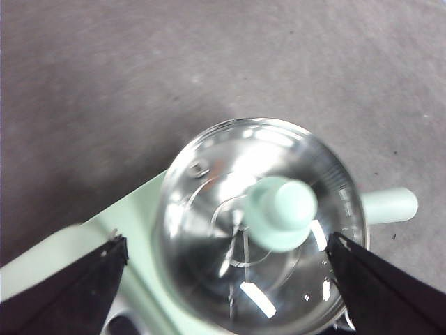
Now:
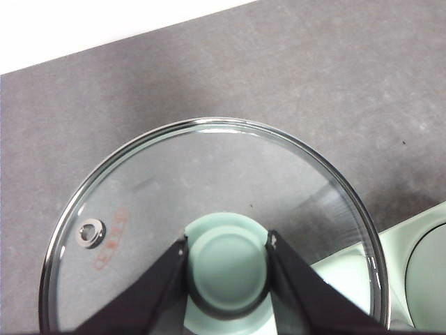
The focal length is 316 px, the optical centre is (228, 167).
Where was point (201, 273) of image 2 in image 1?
moved
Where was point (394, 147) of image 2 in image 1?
[165, 104]
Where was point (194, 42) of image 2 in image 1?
out of view
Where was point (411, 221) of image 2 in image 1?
[158, 175]
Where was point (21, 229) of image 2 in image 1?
out of view
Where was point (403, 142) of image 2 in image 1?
[175, 98]
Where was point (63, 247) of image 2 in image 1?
moved
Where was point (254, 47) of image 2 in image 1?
out of view
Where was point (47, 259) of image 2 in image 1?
moved
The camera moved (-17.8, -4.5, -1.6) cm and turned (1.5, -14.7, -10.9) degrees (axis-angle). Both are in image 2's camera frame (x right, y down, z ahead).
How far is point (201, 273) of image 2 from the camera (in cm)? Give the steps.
Same point in image 1: it moved, so can't triangulate
Depth by eye ≈ 10.2 cm
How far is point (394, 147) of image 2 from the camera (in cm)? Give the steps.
Same point in image 1: (165, 104)
Lens distortion: small
Without the rotation = (165, 104) rotated by (-1.5, 14.7, 10.9) degrees = (259, 110)
Shift in x = 259 - 394 = -135 px
Pixels from centre = 259 - 228 = 31 px
Depth = (focal length × move right - pixels from centre × move ahead) / shift = (316 × (-17.8) - 31 × (-1.6)) / (-135) = (-5624.8 - (-49.6)) / (-135) = -5575.2 / (-135) = 41.3 cm
